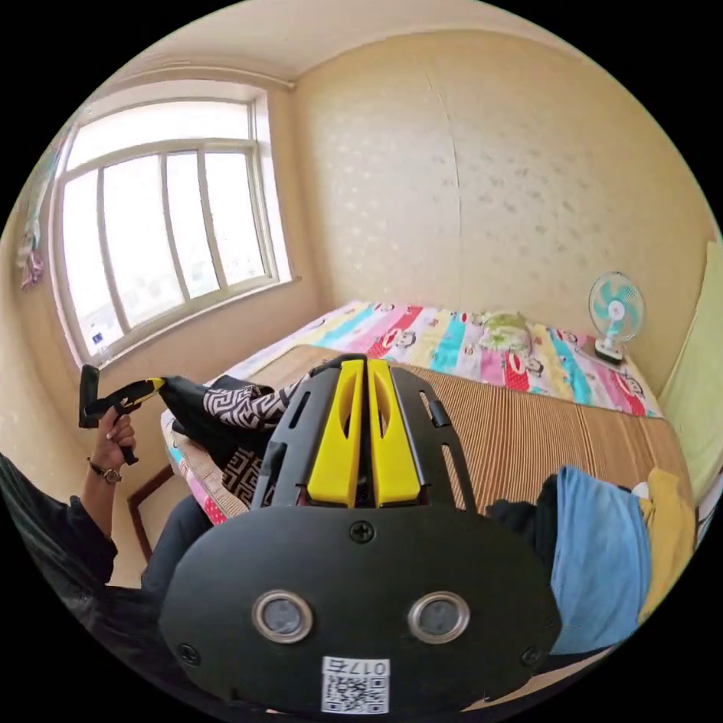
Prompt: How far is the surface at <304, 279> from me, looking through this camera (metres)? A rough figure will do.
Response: 1.67 m

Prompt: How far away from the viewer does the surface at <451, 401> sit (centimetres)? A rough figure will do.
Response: 63 cm

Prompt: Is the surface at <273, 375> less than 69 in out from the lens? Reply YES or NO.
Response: YES

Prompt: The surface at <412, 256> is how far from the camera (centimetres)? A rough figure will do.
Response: 126 cm

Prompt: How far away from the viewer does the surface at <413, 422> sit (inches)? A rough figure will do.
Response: 3 in

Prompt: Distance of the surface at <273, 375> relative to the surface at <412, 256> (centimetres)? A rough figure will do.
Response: 108 cm

